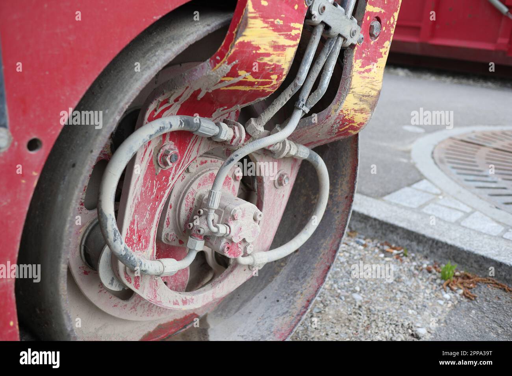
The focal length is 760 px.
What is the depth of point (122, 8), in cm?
122.4
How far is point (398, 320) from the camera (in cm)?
215.9
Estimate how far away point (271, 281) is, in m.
1.945
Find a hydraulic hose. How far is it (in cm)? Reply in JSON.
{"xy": [275, 135], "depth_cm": 154.0}
